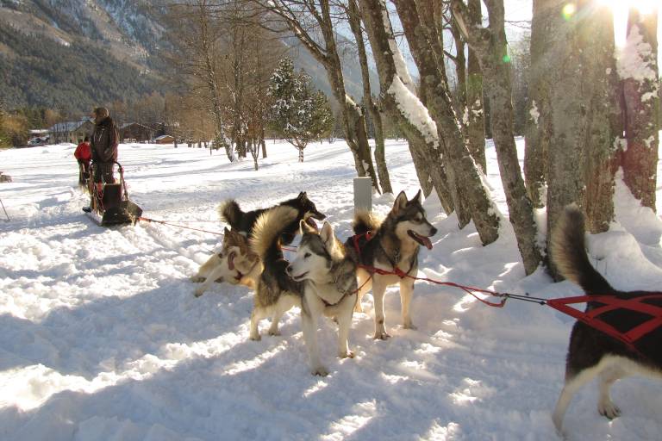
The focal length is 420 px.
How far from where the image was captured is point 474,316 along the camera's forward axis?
4043mm

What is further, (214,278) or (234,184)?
(234,184)

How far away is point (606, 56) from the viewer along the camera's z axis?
4141mm

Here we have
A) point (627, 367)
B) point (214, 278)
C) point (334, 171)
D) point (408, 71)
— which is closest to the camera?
point (627, 367)

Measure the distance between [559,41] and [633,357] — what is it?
10.1 ft

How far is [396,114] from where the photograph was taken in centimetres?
628

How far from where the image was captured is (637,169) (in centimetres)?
462

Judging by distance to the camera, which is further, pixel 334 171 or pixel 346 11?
pixel 334 171

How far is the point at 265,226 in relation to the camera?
4016 millimetres

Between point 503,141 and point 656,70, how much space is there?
6.01 ft

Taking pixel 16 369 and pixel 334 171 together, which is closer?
pixel 16 369

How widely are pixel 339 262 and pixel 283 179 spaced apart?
46.7 feet

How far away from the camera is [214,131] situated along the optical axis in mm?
53094

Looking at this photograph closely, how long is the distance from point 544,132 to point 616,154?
792mm

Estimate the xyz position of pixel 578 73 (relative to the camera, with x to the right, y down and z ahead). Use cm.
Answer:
(231, -137, 391)

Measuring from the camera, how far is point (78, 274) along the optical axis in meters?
5.63

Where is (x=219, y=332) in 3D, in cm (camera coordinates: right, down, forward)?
(-108, 108, 407)

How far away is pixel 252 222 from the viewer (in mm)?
5613

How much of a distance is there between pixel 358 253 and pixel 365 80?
287 inches

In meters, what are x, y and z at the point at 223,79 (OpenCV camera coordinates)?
(-7.03, -9.23, 27.50)

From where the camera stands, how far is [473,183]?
5.41 m

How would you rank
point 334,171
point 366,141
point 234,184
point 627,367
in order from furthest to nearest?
point 334,171, point 234,184, point 366,141, point 627,367

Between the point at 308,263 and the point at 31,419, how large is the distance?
194 cm
